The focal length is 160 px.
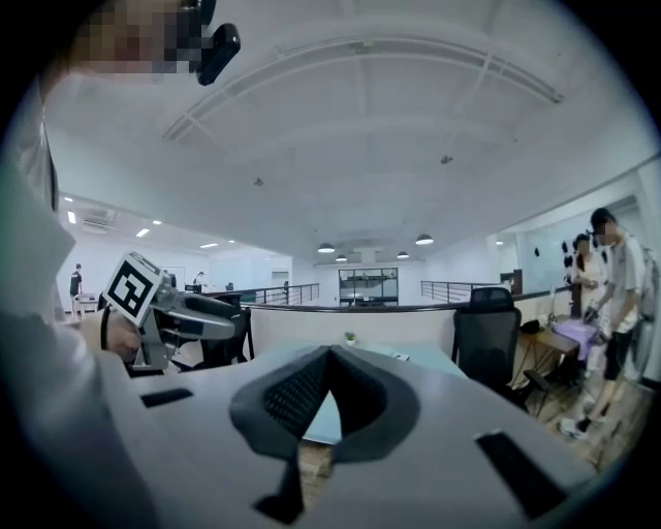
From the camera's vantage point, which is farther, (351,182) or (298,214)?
(298,214)

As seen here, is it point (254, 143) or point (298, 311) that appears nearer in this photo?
point (298, 311)

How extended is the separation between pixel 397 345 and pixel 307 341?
709mm

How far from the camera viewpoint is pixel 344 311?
1.19m

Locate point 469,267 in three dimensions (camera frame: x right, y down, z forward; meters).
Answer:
(4.172, 0.038, 3.824)

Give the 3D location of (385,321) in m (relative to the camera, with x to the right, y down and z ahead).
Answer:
(0.411, 0.427, 1.113)

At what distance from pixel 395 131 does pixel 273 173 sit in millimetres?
2494

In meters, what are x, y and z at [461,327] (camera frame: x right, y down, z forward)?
(0.916, 0.434, 0.875)

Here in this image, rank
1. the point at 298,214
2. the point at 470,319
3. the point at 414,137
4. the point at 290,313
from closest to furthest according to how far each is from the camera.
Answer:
1. the point at 470,319
2. the point at 290,313
3. the point at 414,137
4. the point at 298,214

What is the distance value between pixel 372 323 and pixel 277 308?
0.82 metres

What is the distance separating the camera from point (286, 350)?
3.309 ft

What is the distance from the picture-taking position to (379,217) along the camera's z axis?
199.34 inches

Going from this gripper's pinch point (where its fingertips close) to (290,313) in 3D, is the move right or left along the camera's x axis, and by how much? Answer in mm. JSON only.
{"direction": "left", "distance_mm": 343}

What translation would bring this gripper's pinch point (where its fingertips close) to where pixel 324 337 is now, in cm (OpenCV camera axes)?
(-4.9, 52.9, 109.3)

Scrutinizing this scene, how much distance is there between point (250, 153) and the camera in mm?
2334

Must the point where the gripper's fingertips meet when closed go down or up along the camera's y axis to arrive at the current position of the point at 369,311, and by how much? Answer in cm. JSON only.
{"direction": "down", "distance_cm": 29.8}

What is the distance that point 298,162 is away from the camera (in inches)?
107.87

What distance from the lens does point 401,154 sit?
8.297 ft

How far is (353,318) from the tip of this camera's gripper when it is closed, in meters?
1.13

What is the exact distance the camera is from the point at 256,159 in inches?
98.91

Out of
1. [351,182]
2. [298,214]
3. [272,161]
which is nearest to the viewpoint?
[272,161]

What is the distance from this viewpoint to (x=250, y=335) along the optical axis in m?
1.34

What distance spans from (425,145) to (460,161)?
1022 millimetres

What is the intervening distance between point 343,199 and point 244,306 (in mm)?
3704

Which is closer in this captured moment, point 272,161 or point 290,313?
point 290,313

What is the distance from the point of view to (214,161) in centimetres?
222.9

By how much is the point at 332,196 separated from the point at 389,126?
2.24m
